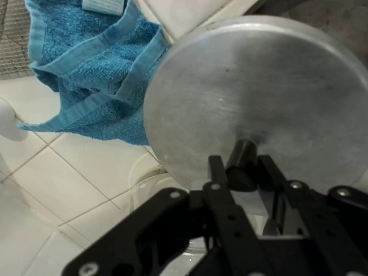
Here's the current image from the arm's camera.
true distance the spot at (70, 94) to the blue cloth at (97, 77) (meters) ... 0.092
estimated depth of the round metal lid at (261, 91) (meters) ... 0.157
farther-by the spot at (76, 113) vs the spot at (190, 172) (meters) ... 0.076
viewer distance to the blue cloth at (97, 77) (meters) ... 0.234
depth of the spot at (341, 44) (meters) ... 0.142
the round metal lid at (261, 91) to the spot at (190, 172) dist (meters) ... 0.083
the spot at (329, 165) to the spot at (345, 18) dist (meters) ... 0.126
